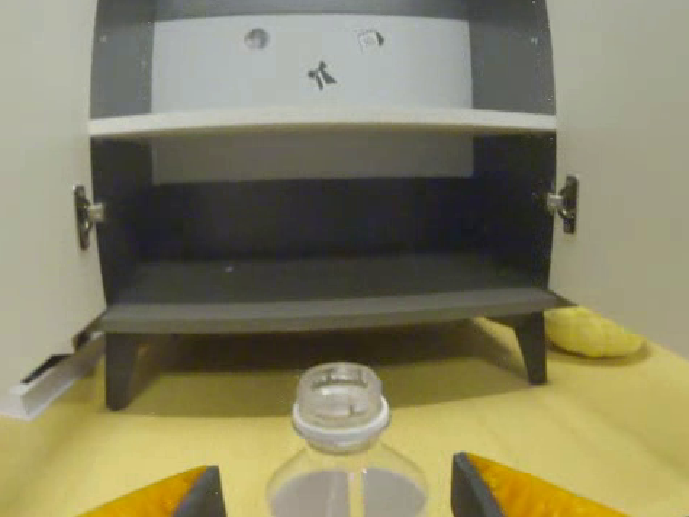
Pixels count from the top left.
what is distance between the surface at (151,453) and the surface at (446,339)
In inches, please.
16.9in.
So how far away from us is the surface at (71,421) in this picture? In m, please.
0.422m.
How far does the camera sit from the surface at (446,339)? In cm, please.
64.6cm.
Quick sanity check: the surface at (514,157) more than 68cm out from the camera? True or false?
False.
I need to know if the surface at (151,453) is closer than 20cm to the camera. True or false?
False.
